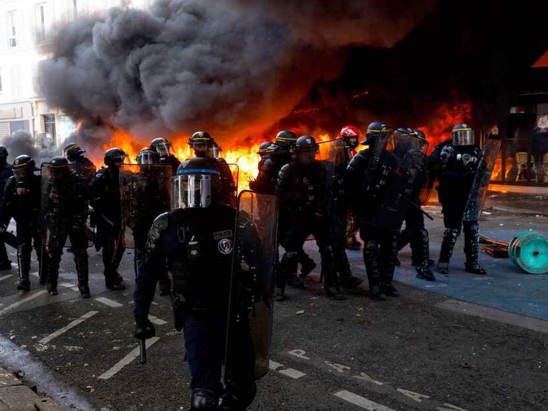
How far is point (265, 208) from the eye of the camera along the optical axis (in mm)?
2937

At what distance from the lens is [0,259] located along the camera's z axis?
7.64 metres

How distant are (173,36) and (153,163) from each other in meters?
9.74

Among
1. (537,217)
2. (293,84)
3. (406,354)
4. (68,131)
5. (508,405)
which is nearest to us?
(508,405)

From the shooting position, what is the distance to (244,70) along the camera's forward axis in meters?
14.3

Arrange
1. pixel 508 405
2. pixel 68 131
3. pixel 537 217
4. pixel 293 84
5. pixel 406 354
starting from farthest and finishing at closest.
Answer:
pixel 68 131 > pixel 293 84 > pixel 537 217 > pixel 406 354 > pixel 508 405

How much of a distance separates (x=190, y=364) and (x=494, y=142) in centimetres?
503

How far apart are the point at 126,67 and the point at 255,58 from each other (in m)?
3.98

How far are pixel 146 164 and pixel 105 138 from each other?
464 inches

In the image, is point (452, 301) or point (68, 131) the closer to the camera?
point (452, 301)

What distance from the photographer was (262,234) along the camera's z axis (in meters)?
2.99

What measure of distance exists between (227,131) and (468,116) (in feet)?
20.5

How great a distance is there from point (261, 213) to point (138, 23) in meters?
13.8

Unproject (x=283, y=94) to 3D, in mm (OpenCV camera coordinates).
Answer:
(261, -3014, 14998)

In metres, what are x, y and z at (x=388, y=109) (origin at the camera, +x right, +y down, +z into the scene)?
(3.22, -2.68, 15.40)

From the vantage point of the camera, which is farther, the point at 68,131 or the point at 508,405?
the point at 68,131

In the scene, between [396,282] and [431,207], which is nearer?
[396,282]

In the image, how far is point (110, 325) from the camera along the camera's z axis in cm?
515

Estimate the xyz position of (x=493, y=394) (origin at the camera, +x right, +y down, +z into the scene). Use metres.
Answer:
(1.40, 1.21, 3.51)

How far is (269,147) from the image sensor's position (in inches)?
274

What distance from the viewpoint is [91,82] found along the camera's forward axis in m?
16.5

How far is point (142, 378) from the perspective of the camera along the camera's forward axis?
395 cm

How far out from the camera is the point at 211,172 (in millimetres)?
2955
